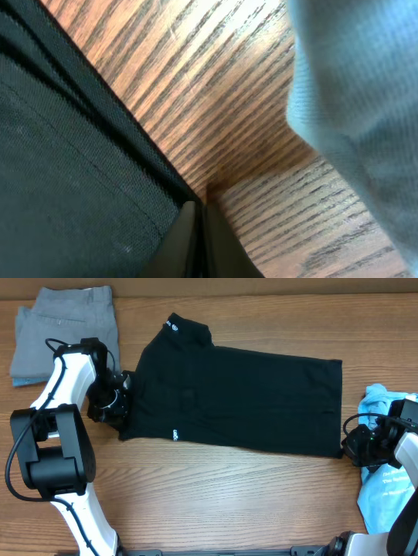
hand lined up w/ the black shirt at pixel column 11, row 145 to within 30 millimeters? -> no
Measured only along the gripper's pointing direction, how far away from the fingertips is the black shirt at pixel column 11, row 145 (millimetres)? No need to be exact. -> Looking down the gripper's axis, the fingertips are behind the black shirt at pixel column 11, row 145 by 34 millimeters.
